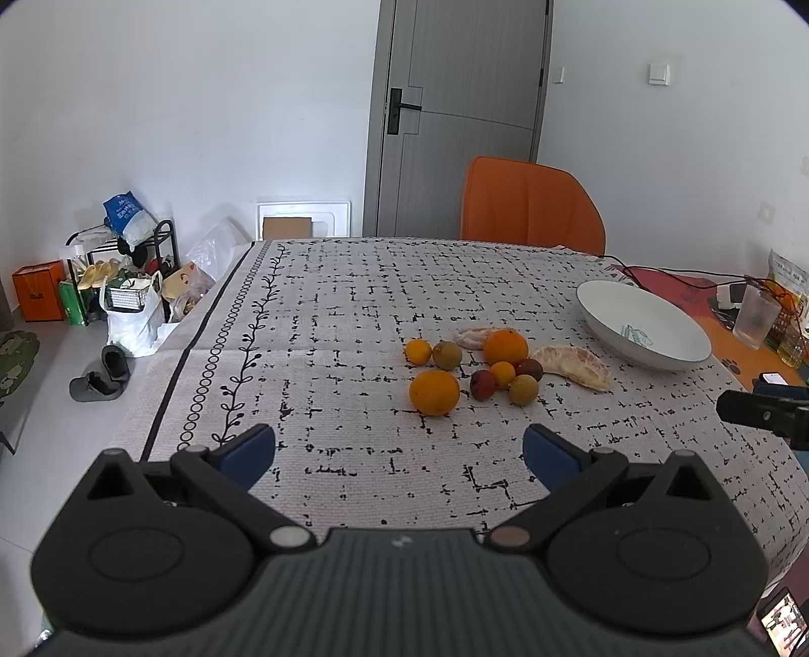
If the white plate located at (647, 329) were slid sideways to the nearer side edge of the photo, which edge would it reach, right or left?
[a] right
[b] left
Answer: [a]
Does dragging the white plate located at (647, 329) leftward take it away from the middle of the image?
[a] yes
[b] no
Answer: [b]
